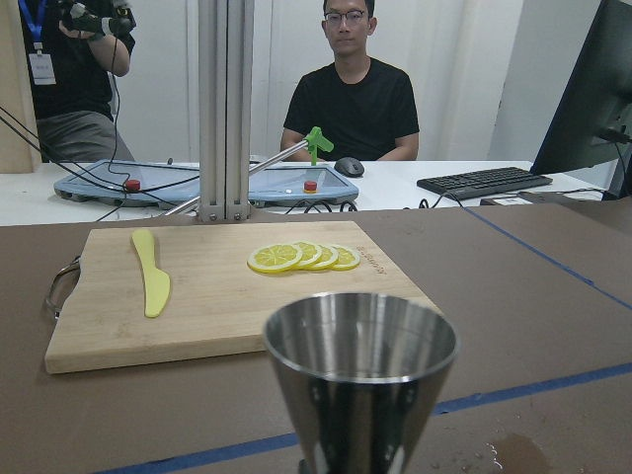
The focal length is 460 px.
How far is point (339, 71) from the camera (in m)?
1.747
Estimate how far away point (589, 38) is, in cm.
79.7
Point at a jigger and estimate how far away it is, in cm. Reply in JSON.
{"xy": [362, 359], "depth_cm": 14.5}
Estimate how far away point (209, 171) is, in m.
0.587
